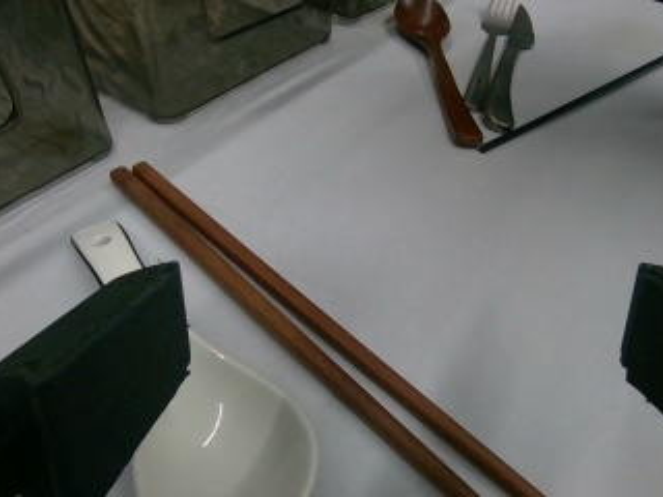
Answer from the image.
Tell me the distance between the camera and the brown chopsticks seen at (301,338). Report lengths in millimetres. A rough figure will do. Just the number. 149
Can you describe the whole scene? A pair of brown chopsticks lies across a white surface, next to a white spoon that is partly hidden by a dark gripper finger. Farther back are a brown spoon, a fork and another metal utensil beside a thin dark line. Smoky, see-through containers stand at the upper left.
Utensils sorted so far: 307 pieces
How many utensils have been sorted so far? 307 pieces
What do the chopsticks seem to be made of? Wood, by the look of them
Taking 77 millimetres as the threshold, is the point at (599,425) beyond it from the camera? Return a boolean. true
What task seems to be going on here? Possibly picking up or sorting utensils
